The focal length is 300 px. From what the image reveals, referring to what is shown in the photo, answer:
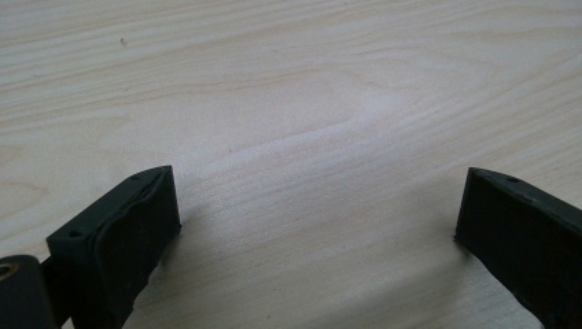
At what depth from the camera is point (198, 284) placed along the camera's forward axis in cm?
9.3

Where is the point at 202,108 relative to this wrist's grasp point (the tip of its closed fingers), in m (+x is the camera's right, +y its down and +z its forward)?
(-0.046, -0.030, 0.009)

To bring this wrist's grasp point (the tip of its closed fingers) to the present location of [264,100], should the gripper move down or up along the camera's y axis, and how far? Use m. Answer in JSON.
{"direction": "up", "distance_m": 0.034}

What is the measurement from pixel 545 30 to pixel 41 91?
0.23 m

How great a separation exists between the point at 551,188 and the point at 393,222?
6.0cm

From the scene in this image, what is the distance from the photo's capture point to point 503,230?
7.0 cm

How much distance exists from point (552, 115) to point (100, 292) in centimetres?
16.3

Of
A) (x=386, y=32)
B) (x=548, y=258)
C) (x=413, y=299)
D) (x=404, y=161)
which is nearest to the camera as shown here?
(x=548, y=258)

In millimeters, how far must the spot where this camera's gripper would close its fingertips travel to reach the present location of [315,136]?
19

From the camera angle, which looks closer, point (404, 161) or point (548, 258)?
point (548, 258)

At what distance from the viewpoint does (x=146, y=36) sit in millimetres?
141

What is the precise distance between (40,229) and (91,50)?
0.08 m

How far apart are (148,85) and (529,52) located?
171 mm

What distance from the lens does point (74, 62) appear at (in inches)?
5.26

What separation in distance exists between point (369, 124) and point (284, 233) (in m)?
0.06

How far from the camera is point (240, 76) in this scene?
13.0cm

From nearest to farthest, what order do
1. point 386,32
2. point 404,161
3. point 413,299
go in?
point 413,299, point 404,161, point 386,32

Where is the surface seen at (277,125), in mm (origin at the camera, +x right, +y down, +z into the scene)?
(-5, -16, 119)

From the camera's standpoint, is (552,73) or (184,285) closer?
(184,285)

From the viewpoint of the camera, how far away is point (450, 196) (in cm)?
10.6

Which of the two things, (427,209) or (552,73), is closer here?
(427,209)

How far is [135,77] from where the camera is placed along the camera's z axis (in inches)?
5.11

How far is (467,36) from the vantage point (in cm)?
14.0

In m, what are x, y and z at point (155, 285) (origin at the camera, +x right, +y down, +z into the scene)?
(-0.042, 0.038, 0.093)

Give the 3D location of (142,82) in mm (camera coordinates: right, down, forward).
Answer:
(-64, -35, 128)

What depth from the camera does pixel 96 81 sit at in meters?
0.13

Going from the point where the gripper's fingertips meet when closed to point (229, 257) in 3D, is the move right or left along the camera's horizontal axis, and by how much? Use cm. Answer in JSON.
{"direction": "left", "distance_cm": 2.9}
